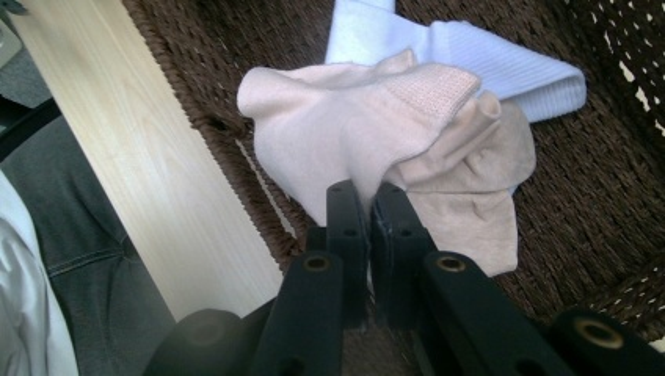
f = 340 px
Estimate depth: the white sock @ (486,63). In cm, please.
24.1
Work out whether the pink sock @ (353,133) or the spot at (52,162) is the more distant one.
spot at (52,162)
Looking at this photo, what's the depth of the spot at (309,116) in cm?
14.5
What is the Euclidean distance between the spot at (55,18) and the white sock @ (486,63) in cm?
39.6
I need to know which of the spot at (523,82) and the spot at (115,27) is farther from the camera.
spot at (115,27)
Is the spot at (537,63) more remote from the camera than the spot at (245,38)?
No.
